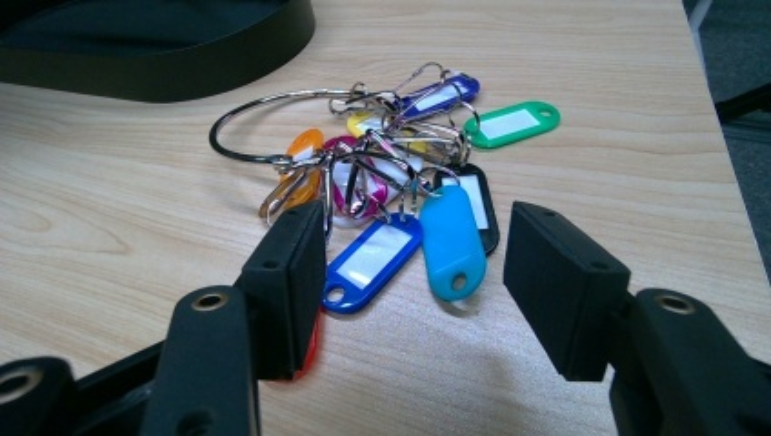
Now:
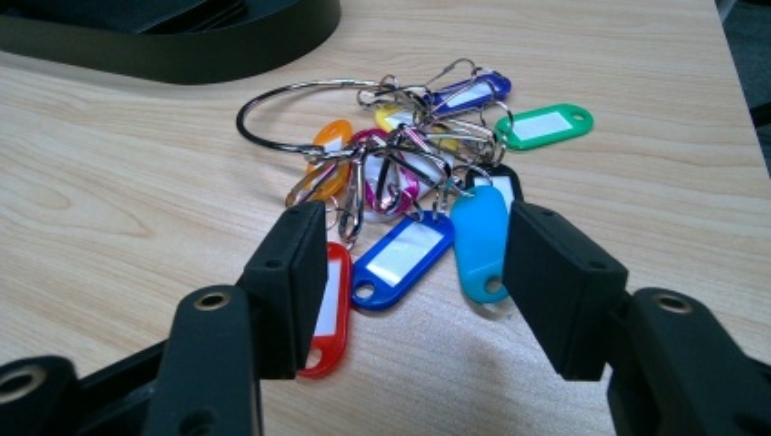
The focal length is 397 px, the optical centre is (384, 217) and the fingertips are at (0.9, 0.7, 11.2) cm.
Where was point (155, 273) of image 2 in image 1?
[133, 288]
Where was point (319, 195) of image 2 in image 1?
[290, 204]
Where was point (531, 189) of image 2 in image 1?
[498, 187]
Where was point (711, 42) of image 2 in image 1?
[676, 33]
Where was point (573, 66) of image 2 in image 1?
[541, 63]
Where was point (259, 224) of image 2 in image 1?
[234, 235]
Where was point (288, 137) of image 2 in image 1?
[263, 149]
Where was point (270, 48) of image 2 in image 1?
[246, 62]
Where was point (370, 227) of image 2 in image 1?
[341, 232]
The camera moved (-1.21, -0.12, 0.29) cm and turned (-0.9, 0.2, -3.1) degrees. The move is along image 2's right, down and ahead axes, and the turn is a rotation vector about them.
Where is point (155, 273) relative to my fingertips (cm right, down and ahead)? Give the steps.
In image 1: (133, 288)
Lens distortion: small
Without the rotation = (133, 288) rotated by (0.9, -0.2, 3.1) degrees = (128, 268)
Parallax in x = 128 − 155 = -27 px
Pixels from centre = 128 − 384 = -256 px
Depth = (focal length × move right − pixels from centre × move ahead) ÷ parallax = (397 × (-1.21) − (-256) × 0.29) ÷ (-27) = (-480.37 − (-74.24)) ÷ (-27) = -406.13 ÷ (-27) = 15.0 cm
Right of the camera = (x − centre x) × depth ÷ focal length = (155 − 384) × 15.0 ÷ 397 = -8.7 cm
Down from the camera = (y − centre y) × depth ÷ focal length = (273 − 217) × 15.0 ÷ 397 = 2.1 cm
Offset = (right, down, depth) − fingertips = (-8.7, 2.1, 15.0) − (0.9, 0.7, 11.2) = (-9.6, 1.4, 3.8) cm
Would closing now pinch that exact spot? no
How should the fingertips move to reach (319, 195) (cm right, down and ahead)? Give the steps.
In image 1: (290, 204)
Lens distortion: small
Without the rotation = (290, 204) rotated by (0.9, -0.2, 3.1) degrees = (289, 193)
Parallax in x = 289 − 319 = -30 px
Pixels from centre = 289 − 384 = -95 px
Depth = (focal length × move right − pixels from centre × move ahead) ÷ parallax = (397 × (-1.21) − (-95) × 0.29) ÷ (-30) = (-480.37 − (-27.55)) ÷ (-30) = -452.82 ÷ (-30) = 15.1 cm
Right of the camera = (x − centre x) × depth ÷ focal length = (319 − 384) × 15.1 ÷ 397 = -2.5 cm
Down from the camera = (y − centre y) × depth ÷ focal length = (195 − 217) × 15.1 ÷ 397 = -0.8 cm
Offset = (right, down, depth) − fingertips = (-2.5, -0.8, 15.1) − (0.9, 0.7, 11.2) = (-3.4, -1.5, 3.9) cm
Would closing now pinch that exact spot? no
